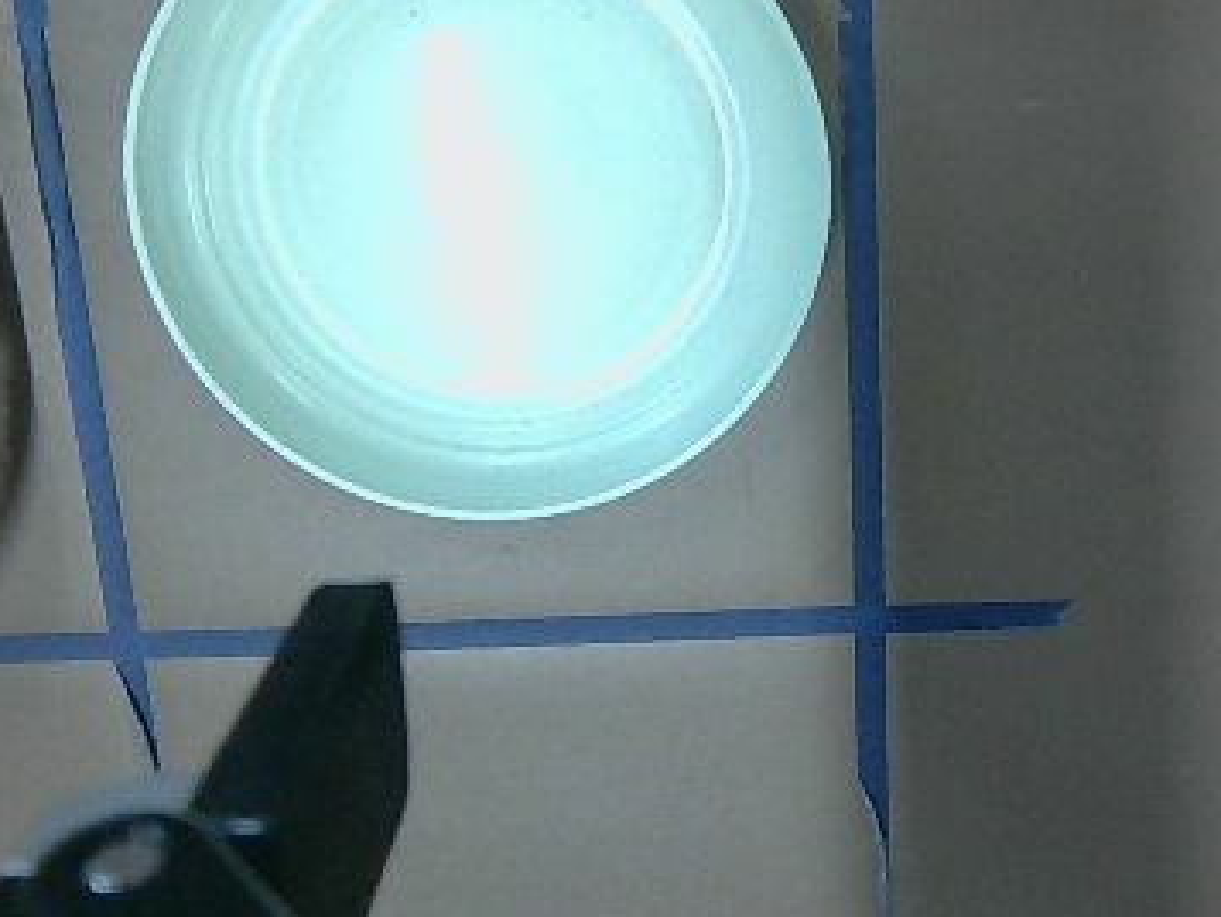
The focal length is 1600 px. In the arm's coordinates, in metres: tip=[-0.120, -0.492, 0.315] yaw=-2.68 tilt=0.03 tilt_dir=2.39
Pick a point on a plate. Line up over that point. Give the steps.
Plate: at (480, 183)
Where the gripper would land: (817, 132)
Offset right in the picture: about -0.097 m
Offset up in the picture: about -0.016 m
Picture right, in the arm's axes = (cos(yaw), sin(yaw)) = (cos(-2.68), sin(-2.68)) = (-0.895, -0.445)
Picture up, in the arm's axes = (-sin(yaw), cos(yaw)) = (0.445, -0.895)
Move = offset right * picture right + offset up * picture up = -0.097 * (-0.895, -0.445) + (-0.016) * (0.445, -0.895) = (0.080, 0.057) m
Goal = tip + move = (-0.120, -0.492) + (0.080, 0.057) = (-0.040, -0.435) m
Length of the move = sqrt(0.080^2 + 0.057^2) = 0.098 m
Already lined up (within 0.02 m)? 0.098 >= 0.02, so no
